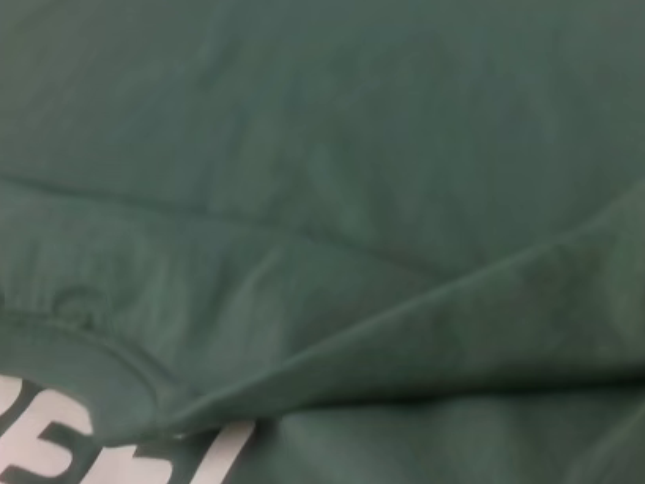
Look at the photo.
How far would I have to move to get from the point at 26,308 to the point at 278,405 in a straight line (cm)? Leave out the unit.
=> 12.8
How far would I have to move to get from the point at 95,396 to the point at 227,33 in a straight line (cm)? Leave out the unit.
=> 18.7
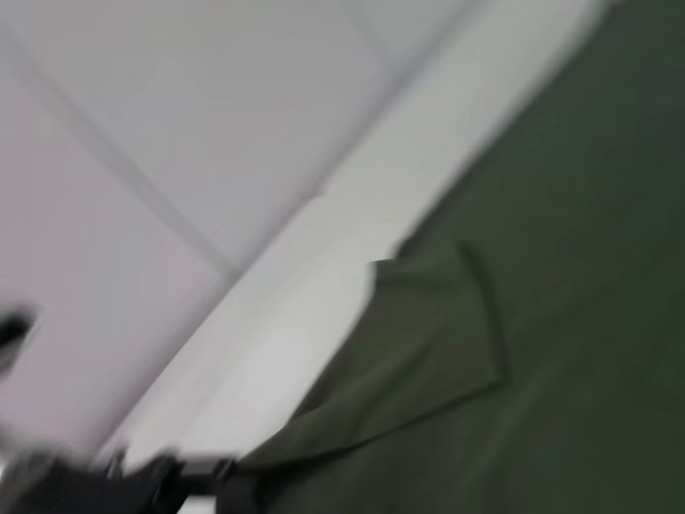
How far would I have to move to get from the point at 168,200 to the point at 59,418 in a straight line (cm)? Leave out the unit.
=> 30.3
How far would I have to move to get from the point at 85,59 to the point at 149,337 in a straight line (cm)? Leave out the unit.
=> 35.3
